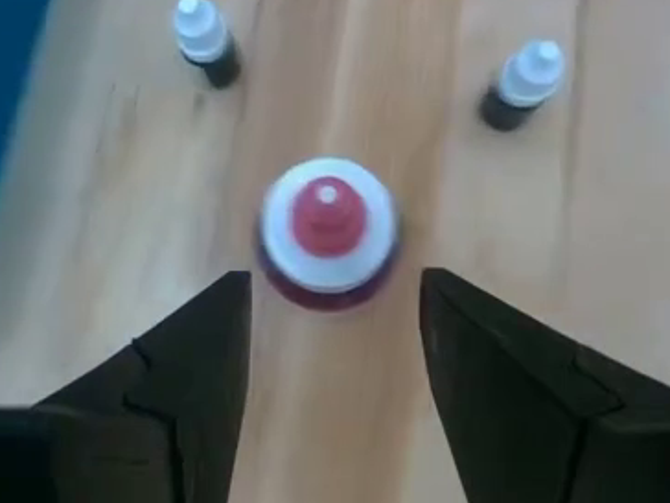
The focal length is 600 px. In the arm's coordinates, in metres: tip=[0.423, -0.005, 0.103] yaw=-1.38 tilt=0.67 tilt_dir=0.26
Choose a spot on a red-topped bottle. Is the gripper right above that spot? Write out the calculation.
Red-topped bottle: pixel (328, 225)
Where the gripper would land: (333, 344)
Error right in the picture ≈ -0.001 m
Error up in the picture ≈ 0.015 m
Picture right, in the arm's axes = (cos(yaw), sin(yaw)) = (cos(-1.38), sin(-1.38)) = (0.190, -0.982)
Picture up, in the arm's axes = (-sin(yaw), cos(yaw)) = (0.982, 0.190)
Move = error right × picture right + error up × picture up = -0.001 × (0.190, -0.982) + 0.015 × (0.982, 0.190) = (0.015, 0.004) m
New position = tip + move = (0.423, -0.005) + (0.015, 0.004) = (0.438, -0.001) m
Length of the move = √(0.015² + 0.004²) = 0.016 m
Lined up (within 0.02 m)? 0.016 < 0.02, so yes
